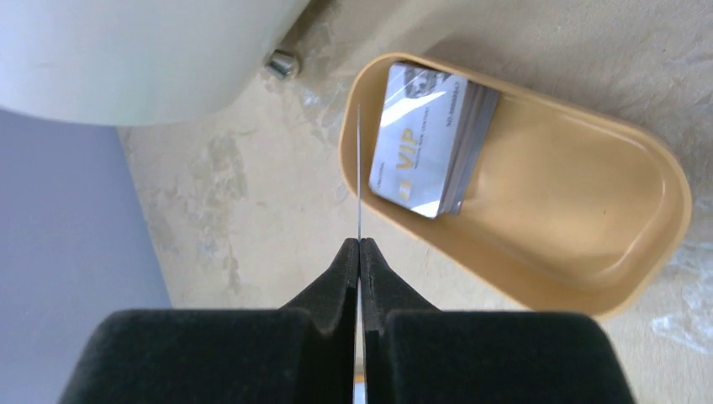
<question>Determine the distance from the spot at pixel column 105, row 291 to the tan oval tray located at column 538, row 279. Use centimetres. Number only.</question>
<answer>75.0</answer>
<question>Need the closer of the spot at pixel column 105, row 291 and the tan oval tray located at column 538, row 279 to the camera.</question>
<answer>tan oval tray located at column 538, row 279</answer>
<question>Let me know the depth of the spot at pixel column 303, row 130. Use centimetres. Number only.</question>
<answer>34.1</answer>
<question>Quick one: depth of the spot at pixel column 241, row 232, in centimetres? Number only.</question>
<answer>45.6</answer>
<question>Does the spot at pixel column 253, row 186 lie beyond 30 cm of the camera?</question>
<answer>Yes</answer>
